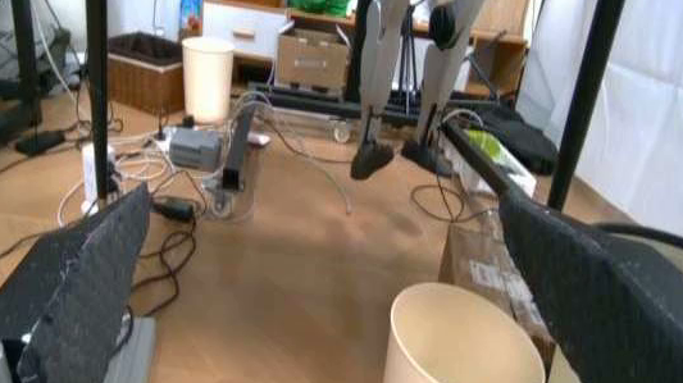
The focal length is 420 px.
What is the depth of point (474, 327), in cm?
71.4
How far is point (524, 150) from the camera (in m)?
1.926
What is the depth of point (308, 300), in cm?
109.0
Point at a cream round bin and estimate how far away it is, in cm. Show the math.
Location: (205, 57)
Opposite edges: (183, 80), (231, 80)
Size in the image = 231 − 183 = 48 px
Real size ≈ 21.7 cm
Depth = focal length × real size / size in the image = 420 × 21.7 / 48 = 189.9 cm
